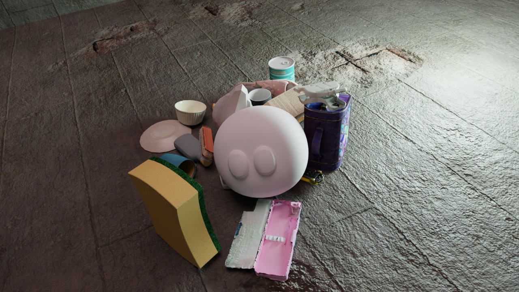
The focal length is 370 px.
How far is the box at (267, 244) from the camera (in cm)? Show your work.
Endpoints: (277, 199), (258, 276)
Real size ≈ 20.6 cm
Size in pixels = √((277 - 258)² + (276 - 199)²) = 79 px
Depth = focal length · real size / size in pixels = 370 · 20.6 / 79 = 96.5 cm
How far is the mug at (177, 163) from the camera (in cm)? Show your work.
Endpoints: (160, 155), (194, 176)
Real size ≈ 12.4 cm
Size in pixels = √((194 - 160)² + (176 - 155)²) = 40 px
Depth = focal length · real size / size in pixels = 370 · 12.4 / 40 = 114.7 cm
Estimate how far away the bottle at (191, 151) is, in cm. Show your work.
Endpoints: (177, 137), (212, 163)
Real size ≈ 14.3 cm
Size in pixels = √((212 - 177)² + (163 - 137)²) = 44 px
Depth = focal length · real size / size in pixels = 370 · 14.3 / 44 = 120.2 cm
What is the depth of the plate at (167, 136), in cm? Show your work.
Endpoints: (142, 133), (191, 133)
Real size ≈ 17.7 cm
Size in pixels = 191 - 142 = 49 px
Depth = focal length · real size / size in pixels = 370 · 17.7 / 49 = 133.7 cm
